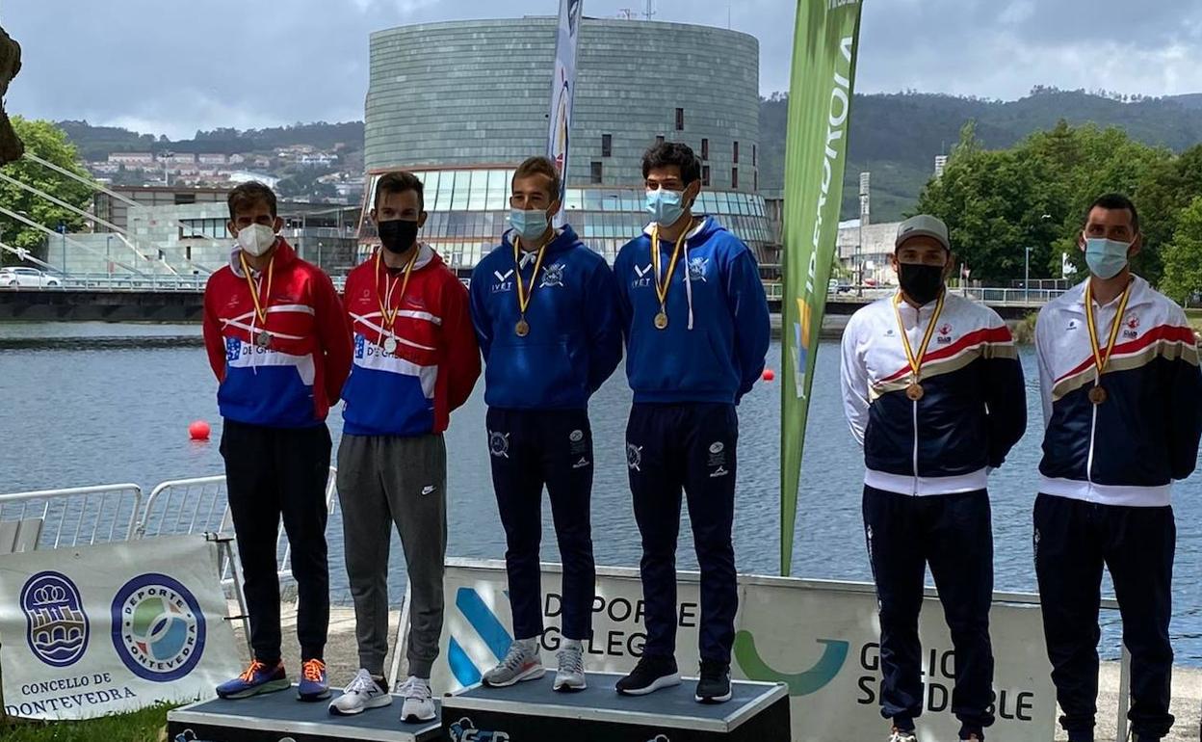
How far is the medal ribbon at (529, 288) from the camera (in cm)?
550.4
